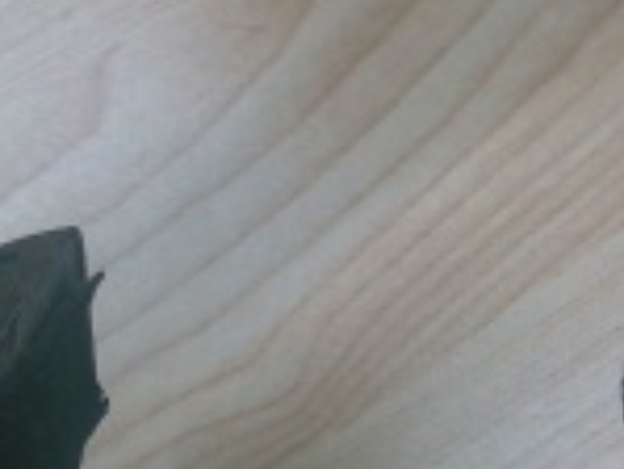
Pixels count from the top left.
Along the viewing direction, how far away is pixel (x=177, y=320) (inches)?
Looks like 6.4 in.
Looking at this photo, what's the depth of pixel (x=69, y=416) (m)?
About 0.097 m.
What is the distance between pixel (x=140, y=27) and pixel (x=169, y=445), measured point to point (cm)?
Roughly 8.2 cm in a straight line.
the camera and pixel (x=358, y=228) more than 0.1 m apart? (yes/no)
yes
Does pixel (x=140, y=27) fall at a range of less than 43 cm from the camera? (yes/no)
yes
